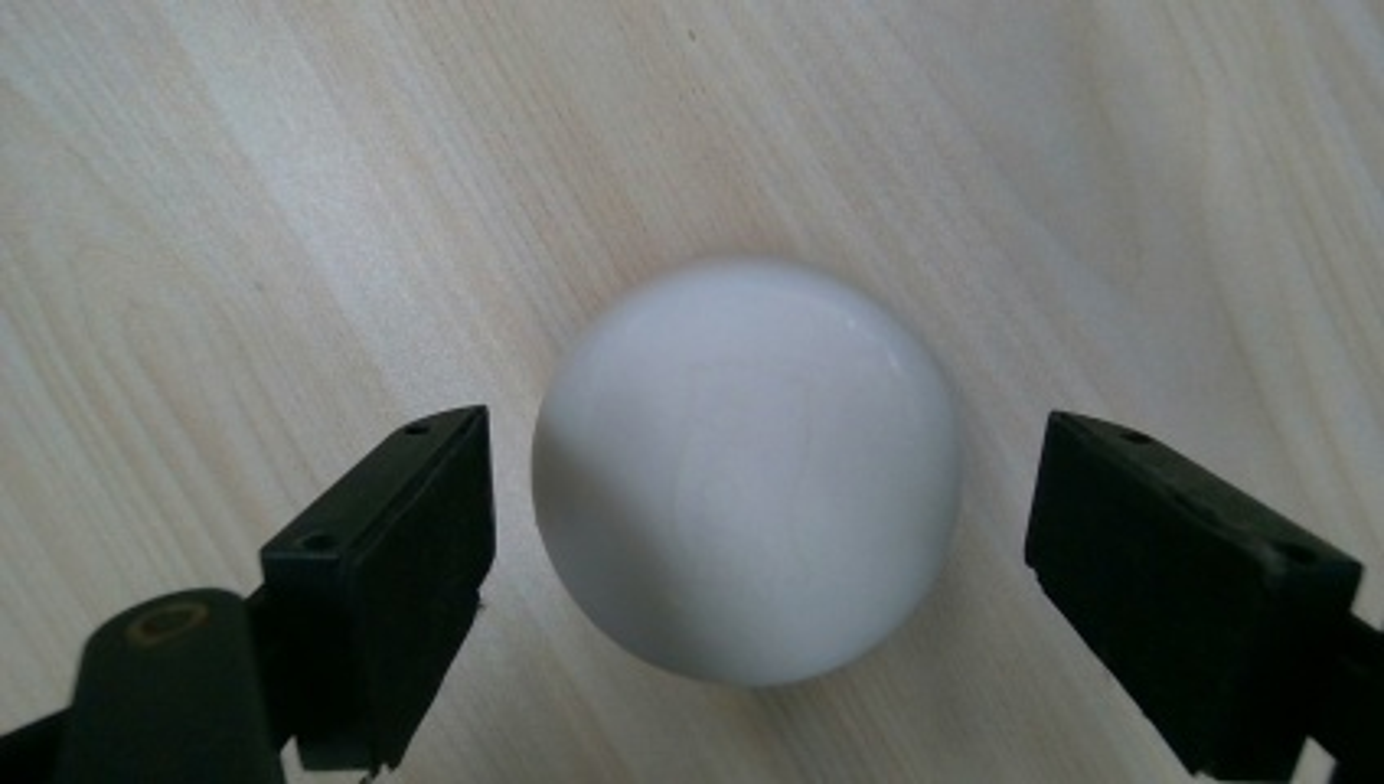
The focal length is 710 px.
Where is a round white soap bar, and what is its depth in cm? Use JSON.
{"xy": [745, 465], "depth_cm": 10.1}
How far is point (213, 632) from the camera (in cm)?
5.9
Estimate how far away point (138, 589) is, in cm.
14.1
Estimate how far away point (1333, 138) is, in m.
0.133
